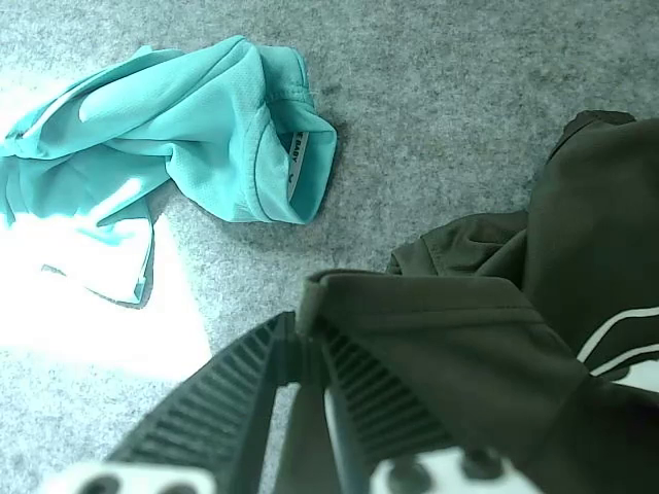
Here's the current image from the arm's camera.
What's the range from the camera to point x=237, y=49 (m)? 0.24 m
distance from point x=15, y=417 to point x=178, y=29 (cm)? 27 cm
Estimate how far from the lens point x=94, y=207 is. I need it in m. 0.27 m
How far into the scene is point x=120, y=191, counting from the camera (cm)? 28 cm
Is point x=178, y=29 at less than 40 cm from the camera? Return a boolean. true
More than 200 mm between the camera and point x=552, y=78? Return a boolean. true
